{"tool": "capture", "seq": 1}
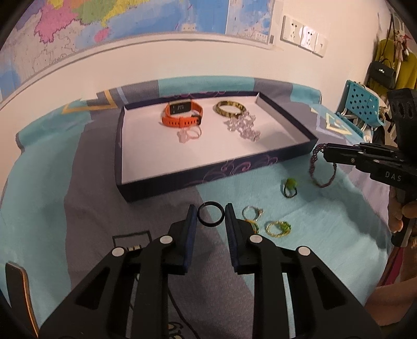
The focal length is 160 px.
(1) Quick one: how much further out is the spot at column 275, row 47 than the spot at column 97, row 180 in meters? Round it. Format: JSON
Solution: {"value_m": 0.17}
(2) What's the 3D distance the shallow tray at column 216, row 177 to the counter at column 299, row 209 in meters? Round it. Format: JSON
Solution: {"value_m": 0.11}
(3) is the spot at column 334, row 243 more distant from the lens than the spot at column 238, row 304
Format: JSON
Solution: {"value": true}
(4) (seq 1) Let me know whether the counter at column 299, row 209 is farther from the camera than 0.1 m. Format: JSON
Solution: {"value": true}
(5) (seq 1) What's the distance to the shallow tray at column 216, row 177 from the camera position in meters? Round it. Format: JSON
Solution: {"value_m": 0.18}
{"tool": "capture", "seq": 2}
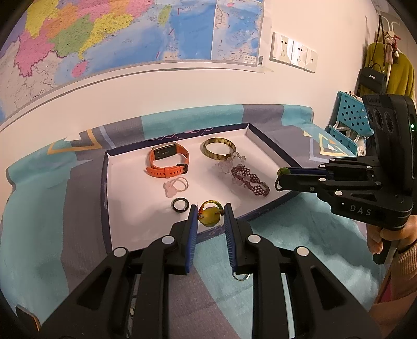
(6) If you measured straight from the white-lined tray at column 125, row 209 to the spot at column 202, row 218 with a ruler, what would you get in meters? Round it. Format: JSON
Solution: {"value_m": 0.13}
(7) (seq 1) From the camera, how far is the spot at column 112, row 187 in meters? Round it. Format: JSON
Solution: {"value_m": 0.17}
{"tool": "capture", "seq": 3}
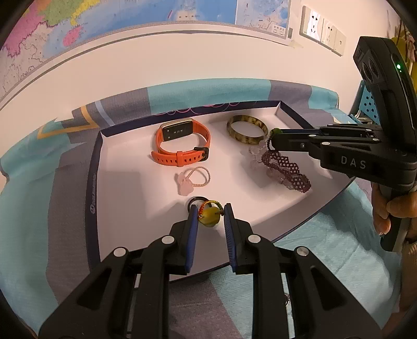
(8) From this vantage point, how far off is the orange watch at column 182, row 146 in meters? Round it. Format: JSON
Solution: {"value_m": 0.20}
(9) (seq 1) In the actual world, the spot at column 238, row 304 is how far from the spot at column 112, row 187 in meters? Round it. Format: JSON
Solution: {"value_m": 0.18}
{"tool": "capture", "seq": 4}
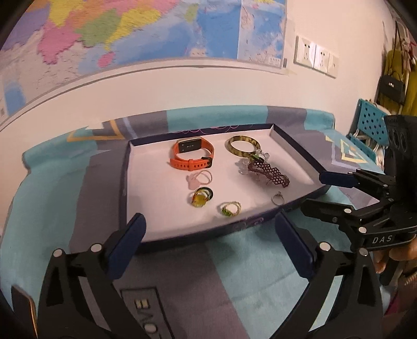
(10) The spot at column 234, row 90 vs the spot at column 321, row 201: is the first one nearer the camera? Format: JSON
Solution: {"value": false}
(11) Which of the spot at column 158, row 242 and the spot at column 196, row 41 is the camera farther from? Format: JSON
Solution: {"value": "spot at column 196, row 41"}
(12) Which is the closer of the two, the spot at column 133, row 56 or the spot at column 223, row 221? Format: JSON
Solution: {"value": "spot at column 223, row 221"}
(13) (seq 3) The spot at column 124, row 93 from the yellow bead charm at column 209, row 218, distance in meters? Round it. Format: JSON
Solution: {"value_m": 0.24}
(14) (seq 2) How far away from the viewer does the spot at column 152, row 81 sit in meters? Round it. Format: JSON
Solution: {"value_m": 0.28}
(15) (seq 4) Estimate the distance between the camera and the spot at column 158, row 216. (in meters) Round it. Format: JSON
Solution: {"value_m": 0.18}
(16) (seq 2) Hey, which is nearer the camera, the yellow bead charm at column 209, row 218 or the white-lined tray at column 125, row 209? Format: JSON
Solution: {"value": "yellow bead charm"}
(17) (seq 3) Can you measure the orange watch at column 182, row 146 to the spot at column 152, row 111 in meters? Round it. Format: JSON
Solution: {"value_m": 0.11}
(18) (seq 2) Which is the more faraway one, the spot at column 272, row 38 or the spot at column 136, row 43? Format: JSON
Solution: {"value": "spot at column 272, row 38"}
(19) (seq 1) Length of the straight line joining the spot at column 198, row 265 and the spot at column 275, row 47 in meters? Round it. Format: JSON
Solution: {"value_m": 0.53}
